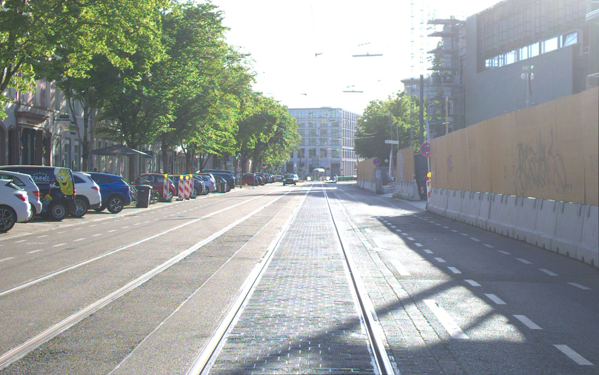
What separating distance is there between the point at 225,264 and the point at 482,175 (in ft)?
56.0

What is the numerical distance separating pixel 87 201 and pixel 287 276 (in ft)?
80.3

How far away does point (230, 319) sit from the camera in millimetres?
11091

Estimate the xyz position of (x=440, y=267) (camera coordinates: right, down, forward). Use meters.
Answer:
(2.32, 1.36, 17.40)

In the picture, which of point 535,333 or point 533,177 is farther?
point 533,177

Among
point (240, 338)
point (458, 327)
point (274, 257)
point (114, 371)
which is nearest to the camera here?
point (114, 371)

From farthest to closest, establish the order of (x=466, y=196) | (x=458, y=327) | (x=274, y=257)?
(x=466, y=196), (x=274, y=257), (x=458, y=327)

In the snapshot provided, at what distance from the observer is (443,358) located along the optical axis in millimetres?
8853

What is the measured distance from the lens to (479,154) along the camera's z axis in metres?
33.5

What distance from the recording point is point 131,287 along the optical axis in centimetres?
1440

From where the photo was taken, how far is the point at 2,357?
8.79m

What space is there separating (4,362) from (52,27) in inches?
897

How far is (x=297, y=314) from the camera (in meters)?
11.4

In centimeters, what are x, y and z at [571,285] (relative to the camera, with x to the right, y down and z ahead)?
(391, 144, 1525)

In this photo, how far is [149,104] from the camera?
57.6m

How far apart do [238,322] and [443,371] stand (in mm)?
3164

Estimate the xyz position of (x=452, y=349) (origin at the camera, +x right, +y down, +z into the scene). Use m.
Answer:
(1.36, 1.44, 9.37)

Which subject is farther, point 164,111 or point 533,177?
point 164,111

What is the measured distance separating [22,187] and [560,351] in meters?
22.0

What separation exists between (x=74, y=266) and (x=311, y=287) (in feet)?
16.3

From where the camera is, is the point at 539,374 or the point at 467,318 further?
the point at 467,318

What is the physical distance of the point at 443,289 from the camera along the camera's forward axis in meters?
14.1

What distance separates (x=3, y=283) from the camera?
1470 centimetres
